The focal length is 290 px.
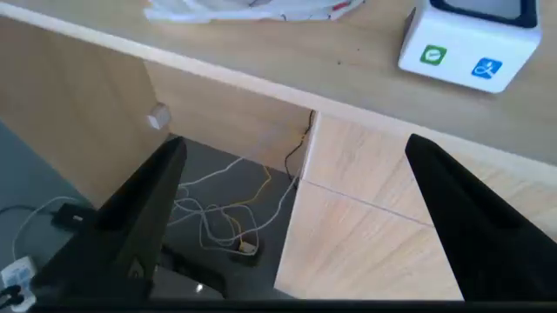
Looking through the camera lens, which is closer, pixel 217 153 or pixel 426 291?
pixel 426 291

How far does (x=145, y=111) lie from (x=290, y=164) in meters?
0.689

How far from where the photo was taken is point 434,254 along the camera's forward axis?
390 mm

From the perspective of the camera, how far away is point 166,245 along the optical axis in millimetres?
1248

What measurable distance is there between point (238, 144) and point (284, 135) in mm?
282

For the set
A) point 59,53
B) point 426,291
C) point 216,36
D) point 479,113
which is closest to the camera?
point 479,113

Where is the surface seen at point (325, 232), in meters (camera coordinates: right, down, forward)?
(0.081, 0.126, 0.473)

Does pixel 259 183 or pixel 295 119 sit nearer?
pixel 295 119

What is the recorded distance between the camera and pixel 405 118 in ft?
0.887

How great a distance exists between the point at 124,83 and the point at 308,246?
966 millimetres

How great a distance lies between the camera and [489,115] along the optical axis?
276mm

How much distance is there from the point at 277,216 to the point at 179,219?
1.441 feet

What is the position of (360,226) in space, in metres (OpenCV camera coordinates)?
(0.122, 0.102, 0.417)

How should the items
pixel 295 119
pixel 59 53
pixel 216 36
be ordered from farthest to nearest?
pixel 295 119, pixel 59 53, pixel 216 36

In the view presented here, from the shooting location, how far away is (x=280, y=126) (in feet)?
3.804

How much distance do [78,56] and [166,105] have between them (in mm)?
473

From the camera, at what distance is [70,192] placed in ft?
4.355

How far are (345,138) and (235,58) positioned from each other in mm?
144

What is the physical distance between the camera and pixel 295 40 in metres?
0.325

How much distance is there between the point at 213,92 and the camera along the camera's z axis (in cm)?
115.1

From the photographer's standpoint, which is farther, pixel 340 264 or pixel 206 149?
pixel 206 149

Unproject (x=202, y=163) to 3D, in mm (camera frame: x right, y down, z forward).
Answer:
(-373, 40, 1455)

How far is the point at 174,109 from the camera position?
1350 millimetres
